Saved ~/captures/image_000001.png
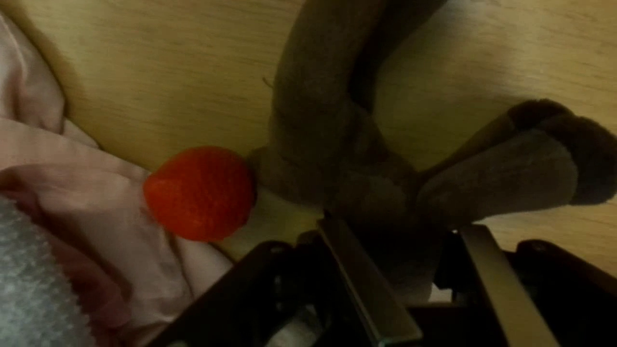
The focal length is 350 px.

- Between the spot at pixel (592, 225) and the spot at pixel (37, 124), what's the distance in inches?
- Approximately 11 inches.
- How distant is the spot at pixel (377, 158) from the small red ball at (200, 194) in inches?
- Approximately 3 inches.
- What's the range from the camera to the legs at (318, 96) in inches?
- Approximately 5 inches.
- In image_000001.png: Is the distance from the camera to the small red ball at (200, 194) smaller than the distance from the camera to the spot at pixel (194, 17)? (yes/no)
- Yes.
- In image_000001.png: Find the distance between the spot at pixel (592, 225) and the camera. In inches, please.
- Approximately 7 inches.
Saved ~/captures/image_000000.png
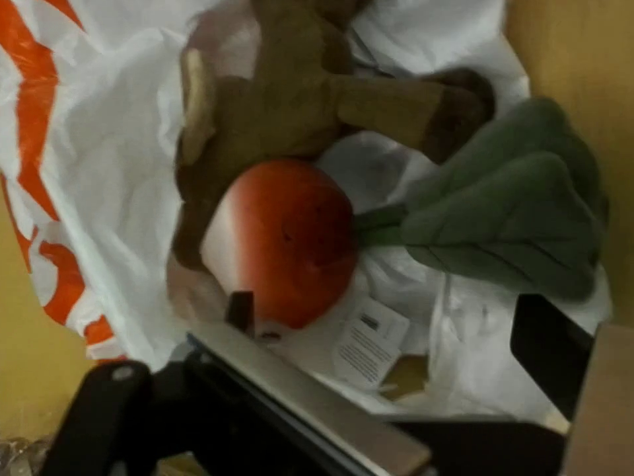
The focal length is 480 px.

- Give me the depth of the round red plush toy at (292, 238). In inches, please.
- Approximately 9 inches.
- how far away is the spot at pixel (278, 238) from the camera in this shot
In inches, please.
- Approximately 9 inches.
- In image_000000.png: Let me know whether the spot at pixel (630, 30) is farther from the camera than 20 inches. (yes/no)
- No.
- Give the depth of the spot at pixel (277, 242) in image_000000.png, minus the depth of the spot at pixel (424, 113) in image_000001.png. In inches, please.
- 2 inches.
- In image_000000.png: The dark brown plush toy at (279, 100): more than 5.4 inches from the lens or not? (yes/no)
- Yes.
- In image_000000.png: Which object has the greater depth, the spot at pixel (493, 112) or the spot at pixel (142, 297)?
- The spot at pixel (493, 112).
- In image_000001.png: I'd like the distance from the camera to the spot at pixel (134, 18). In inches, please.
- Approximately 7 inches.
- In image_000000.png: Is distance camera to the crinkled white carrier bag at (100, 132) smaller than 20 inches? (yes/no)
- Yes.
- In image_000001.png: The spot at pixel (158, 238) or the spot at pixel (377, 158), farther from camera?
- The spot at pixel (158, 238).
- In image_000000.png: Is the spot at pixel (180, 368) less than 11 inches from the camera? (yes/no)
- Yes.
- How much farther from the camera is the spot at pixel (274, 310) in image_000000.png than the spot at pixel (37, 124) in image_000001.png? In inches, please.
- 2 inches.
